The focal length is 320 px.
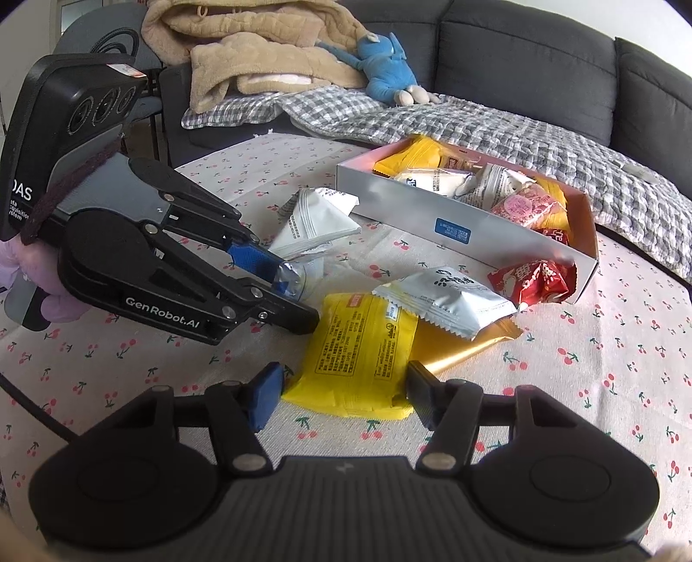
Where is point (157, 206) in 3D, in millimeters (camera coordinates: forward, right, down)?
(149, -100, -47)

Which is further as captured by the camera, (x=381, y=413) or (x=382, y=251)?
(x=382, y=251)

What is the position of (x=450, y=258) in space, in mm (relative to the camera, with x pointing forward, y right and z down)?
(262, 91, -30)

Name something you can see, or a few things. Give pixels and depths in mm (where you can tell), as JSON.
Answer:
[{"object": "beige coat", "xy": [242, 48], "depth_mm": 636}, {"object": "blue plush toy", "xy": [385, 65], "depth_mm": 691}, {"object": "yellow snack packet", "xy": [359, 350], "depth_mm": 141}, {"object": "gold wrapper", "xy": [467, 342]}, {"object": "white box", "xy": [411, 208], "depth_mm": 274}]

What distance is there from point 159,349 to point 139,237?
9.5 cm

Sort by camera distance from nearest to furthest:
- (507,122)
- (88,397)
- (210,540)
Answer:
(210,540) → (88,397) → (507,122)

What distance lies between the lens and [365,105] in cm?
65.8

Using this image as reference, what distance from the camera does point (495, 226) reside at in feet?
0.77

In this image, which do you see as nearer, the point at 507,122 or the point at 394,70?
the point at 507,122

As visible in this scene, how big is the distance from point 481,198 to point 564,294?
15.3 cm

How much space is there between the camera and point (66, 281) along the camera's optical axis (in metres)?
0.09

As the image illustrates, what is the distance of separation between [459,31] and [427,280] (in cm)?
100.6

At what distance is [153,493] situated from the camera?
4.1 cm

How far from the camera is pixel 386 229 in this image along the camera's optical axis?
0.29 meters

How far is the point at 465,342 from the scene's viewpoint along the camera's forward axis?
0.17m

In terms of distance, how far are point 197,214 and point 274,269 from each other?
0.198ft

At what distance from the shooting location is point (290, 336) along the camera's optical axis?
7.82 inches

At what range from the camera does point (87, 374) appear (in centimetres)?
16.5
